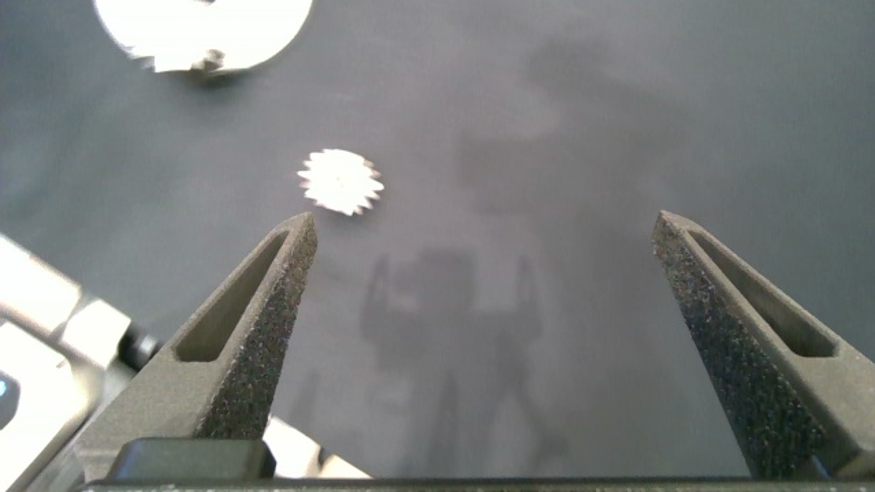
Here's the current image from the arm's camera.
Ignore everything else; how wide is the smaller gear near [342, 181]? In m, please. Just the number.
0.055

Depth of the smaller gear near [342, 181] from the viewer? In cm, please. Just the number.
30.1

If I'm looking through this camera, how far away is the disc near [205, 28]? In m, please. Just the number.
0.322

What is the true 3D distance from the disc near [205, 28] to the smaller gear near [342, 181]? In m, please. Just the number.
0.158

